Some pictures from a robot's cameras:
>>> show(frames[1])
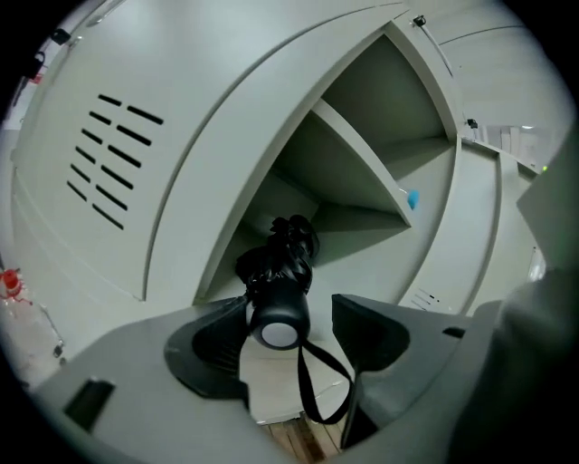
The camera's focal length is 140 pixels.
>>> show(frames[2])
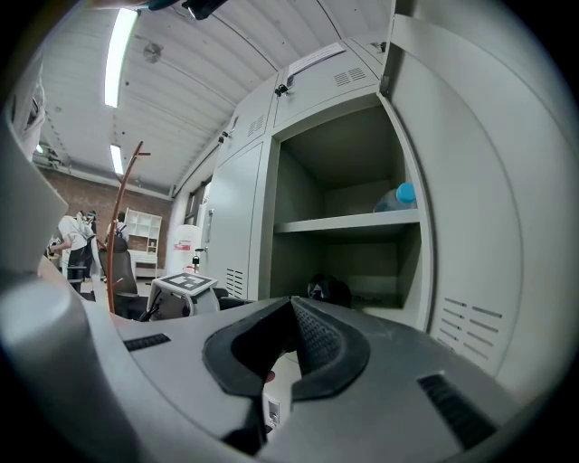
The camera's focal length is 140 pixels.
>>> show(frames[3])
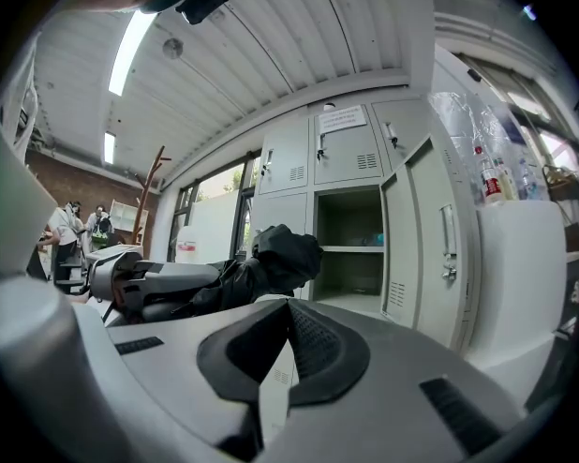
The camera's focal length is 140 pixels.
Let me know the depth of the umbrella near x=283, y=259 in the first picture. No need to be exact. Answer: The umbrella near x=283, y=259 in the first picture sits about 14 cm away.
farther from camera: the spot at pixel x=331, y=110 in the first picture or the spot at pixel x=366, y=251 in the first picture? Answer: My answer is the spot at pixel x=366, y=251 in the first picture.
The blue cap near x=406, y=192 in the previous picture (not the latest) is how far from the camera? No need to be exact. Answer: Around 17 cm.
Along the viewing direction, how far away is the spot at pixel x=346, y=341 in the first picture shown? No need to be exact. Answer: Around 9 cm.
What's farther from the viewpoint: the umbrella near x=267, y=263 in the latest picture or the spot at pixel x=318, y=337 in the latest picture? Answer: That's the umbrella near x=267, y=263 in the latest picture.
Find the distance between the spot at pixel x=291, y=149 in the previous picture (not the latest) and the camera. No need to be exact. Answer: About 35 cm.
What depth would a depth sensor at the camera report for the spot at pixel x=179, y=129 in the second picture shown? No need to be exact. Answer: Maybe 162 cm.
